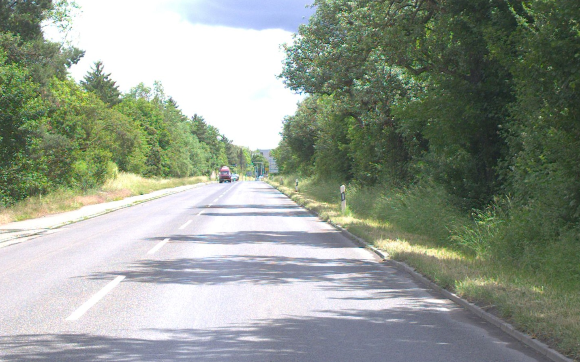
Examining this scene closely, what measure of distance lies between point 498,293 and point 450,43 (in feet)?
58.7

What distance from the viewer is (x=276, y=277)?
65.8ft

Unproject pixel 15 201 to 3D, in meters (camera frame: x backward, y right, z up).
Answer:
(-53.59, -10.65, -0.78)

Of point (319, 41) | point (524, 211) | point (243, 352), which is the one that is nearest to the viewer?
point (243, 352)

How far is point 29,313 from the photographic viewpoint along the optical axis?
15.3 m

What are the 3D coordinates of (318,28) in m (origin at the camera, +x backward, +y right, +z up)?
(-52.65, 1.08, 5.74)

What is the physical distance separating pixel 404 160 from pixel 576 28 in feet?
105

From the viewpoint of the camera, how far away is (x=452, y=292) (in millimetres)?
17336

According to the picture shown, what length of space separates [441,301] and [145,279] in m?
4.98

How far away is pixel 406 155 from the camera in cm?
5245

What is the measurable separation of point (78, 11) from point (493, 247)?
46272mm

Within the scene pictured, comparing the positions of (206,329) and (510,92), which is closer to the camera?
(206,329)

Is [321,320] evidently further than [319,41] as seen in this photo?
No

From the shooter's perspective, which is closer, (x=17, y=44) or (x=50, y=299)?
(x=50, y=299)

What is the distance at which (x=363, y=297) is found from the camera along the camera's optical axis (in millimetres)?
17367

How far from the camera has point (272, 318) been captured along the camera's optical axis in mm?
14504

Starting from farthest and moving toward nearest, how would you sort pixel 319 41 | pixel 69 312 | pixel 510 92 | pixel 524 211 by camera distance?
pixel 319 41, pixel 510 92, pixel 524 211, pixel 69 312

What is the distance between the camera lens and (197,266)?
22.7 meters

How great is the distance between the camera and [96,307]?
1575 centimetres

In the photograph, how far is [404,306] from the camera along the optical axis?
16.1m

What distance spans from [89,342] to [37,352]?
0.78 m

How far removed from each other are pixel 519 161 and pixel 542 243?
8382 mm

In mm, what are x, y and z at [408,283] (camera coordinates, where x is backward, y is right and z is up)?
(-19350, 1652, -1419)
